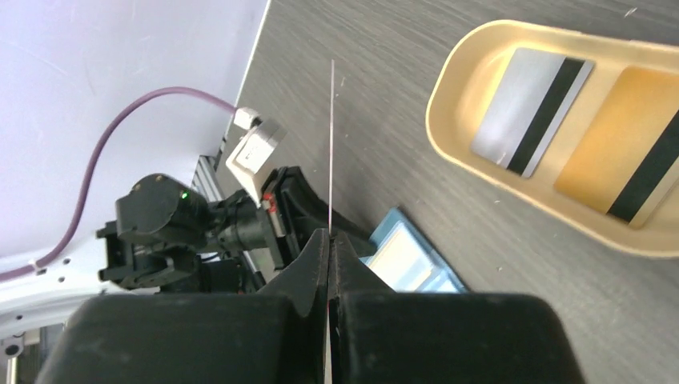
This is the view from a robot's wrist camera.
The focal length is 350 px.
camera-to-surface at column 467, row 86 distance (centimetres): 28.5
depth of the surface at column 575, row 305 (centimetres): 23.6
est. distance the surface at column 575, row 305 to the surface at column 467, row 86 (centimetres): 18.2
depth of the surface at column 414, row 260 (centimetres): 33.1
